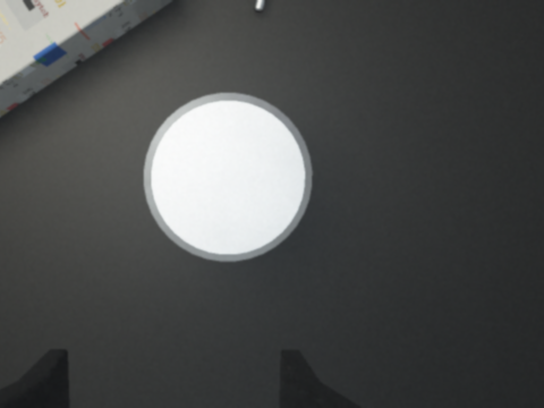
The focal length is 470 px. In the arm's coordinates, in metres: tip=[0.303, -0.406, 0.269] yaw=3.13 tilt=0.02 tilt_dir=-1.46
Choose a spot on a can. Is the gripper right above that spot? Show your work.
Can: pixel (228, 177)
Where the gripper would land: (195, 254)
Error right in the picture ≈ 0.017 m
Error up in the picture ≈ 0.056 m
Picture right, in the arm's axes = (cos(yaw), sin(yaw)) = (cos(3.13), sin(3.13)) = (-1.000, 0.012)
Picture up, in the arm's axes = (-sin(yaw), cos(yaw)) = (-0.012, -1.000)
Move = error right × picture right + error up × picture up = 0.017 × (-1.000, 0.012) + 0.056 × (-0.012, -1.000) = (-0.018, -0.056) m
Goal = tip + move = (0.303, -0.406) + (-0.018, -0.056) = (0.285, -0.462) m
Length of the move = √((-0.018)² + (-0.056)²) = 0.059 m
Lined up (within 0.02 m)? 0.059 ≥ 0.02, so no
